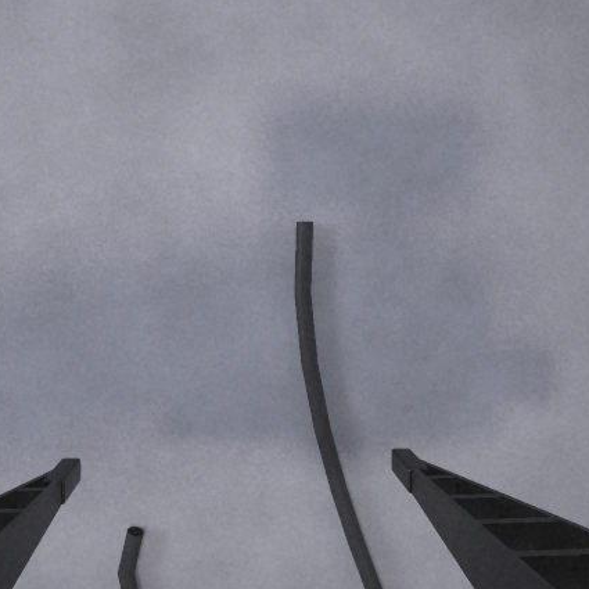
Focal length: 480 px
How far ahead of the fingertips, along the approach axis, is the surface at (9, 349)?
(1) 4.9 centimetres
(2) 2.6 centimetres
1
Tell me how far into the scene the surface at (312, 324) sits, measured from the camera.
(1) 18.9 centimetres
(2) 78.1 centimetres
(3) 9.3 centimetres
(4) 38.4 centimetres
1
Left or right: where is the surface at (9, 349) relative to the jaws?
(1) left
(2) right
1
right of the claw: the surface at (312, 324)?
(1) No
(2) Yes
2
